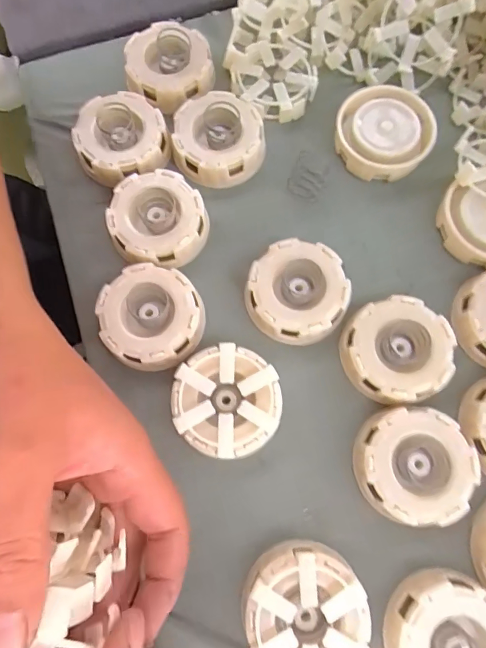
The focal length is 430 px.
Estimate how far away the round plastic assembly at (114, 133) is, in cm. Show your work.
Edge pixels: (76, 153), (163, 118)
True span: about 6.4 cm
Apparent span = sqrt((163 - 76)^2 + (153 - 118)^2) = 94 px
Depth = focal length * true span / apparent span = 430 * 6.4 / 94 = 29.3 cm
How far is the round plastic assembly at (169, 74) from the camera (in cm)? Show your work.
Edge pixels: (169, 20), (169, 115)
True span: about 6.5 cm
Apparent span = 115 - 20 = 95 px
Depth = focal length * true span / apparent span = 430 * 6.5 / 95 = 29.4 cm
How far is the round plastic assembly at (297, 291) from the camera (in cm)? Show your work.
Edge pixels: (244, 291), (351, 291)
True span: about 6.5 cm
Apparent span = 351 - 244 = 107 px
Depth = focal length * true span / apparent span = 430 * 6.5 / 107 = 26.1 cm
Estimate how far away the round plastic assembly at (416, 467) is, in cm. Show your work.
Edge pixels: (352, 465), (480, 465)
True span: about 7.0 cm
Apparent span = 480 - 352 = 128 px
Depth = focal length * true span / apparent span = 430 * 7.0 / 128 = 23.5 cm
